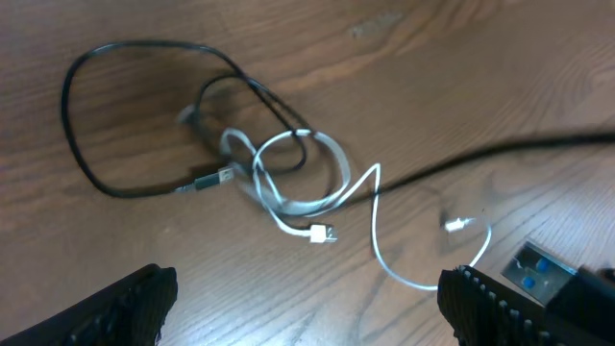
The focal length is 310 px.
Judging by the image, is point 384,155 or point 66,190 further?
point 384,155

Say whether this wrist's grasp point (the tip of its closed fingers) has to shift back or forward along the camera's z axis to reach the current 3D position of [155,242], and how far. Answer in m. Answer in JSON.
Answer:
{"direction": "forward", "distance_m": 0.152}

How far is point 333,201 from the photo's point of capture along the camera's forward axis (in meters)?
0.306

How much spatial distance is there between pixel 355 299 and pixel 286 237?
3.51 inches

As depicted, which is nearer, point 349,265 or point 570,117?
point 349,265

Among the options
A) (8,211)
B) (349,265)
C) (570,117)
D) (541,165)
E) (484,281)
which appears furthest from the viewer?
(570,117)

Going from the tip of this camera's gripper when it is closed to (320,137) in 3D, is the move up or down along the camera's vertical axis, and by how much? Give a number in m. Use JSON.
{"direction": "up", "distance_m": 0.069}

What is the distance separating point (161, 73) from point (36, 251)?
0.543 ft

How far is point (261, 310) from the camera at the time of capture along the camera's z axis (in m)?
0.266

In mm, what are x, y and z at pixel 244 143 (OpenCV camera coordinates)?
(-60, -27, 286)

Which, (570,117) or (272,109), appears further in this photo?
(570,117)

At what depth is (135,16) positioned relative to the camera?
27.2 cm

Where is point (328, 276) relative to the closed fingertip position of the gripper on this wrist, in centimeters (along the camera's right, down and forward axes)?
(1.8, 6.2, 19.6)

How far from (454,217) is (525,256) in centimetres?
11.0

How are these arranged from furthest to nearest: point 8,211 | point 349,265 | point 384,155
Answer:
point 384,155 > point 349,265 > point 8,211

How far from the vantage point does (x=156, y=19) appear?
27.8 cm

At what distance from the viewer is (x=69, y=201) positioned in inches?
9.17

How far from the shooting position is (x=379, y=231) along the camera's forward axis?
317 millimetres

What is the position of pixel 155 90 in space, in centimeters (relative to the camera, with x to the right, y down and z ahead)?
(-13.3, -7.1, 26.7)

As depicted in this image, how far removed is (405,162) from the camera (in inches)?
13.48

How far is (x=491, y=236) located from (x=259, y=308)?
279 millimetres

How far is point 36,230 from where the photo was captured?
0.733ft

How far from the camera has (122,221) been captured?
242 mm

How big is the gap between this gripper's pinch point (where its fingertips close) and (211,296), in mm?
191

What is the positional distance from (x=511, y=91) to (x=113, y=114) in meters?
0.472

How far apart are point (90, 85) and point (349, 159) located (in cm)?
23.6

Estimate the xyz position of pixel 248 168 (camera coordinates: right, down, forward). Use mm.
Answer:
(-56, -4, 283)
